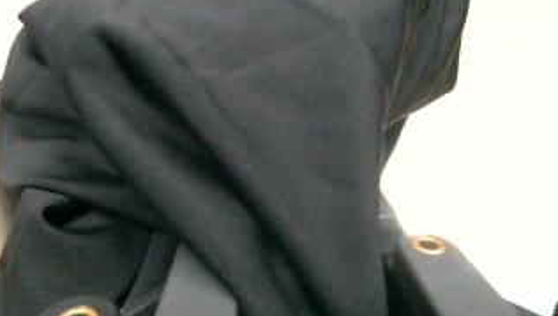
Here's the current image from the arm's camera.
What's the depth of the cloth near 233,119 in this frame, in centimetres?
7 centimetres.
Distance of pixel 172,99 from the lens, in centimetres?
7 centimetres.
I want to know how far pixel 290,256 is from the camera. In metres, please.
0.07 metres.
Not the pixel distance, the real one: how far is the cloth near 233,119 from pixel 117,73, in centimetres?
3 centimetres.
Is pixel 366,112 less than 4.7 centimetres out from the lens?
Nope.
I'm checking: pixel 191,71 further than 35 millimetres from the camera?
Yep.
